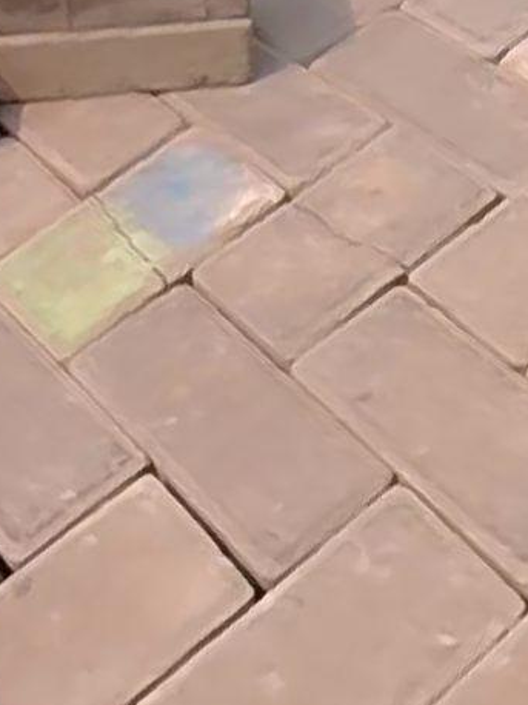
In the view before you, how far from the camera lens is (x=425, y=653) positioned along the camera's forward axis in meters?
0.64

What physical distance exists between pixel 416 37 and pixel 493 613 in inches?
19.61

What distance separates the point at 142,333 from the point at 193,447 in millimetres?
97

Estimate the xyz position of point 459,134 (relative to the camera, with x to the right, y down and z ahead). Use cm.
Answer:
(15.0, -16.8, 86.7)

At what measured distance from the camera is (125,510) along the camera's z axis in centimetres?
68.9

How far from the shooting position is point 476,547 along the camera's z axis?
66.6 centimetres

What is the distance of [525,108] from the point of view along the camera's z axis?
2.891 ft

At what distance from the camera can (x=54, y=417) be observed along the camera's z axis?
0.73 metres

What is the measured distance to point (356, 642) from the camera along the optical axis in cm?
64.3

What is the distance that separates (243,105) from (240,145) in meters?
0.04

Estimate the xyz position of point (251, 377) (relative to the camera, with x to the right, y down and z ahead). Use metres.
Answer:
(-0.008, 0.016, 0.741)

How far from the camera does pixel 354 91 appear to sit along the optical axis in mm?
898

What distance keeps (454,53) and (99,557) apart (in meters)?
0.51

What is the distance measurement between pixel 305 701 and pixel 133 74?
500 mm

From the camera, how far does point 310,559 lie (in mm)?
671

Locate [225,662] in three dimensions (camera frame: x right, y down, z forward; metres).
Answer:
(-0.022, 0.170, 0.639)

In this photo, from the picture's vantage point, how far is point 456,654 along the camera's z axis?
0.64m

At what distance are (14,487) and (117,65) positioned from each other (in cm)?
35.9
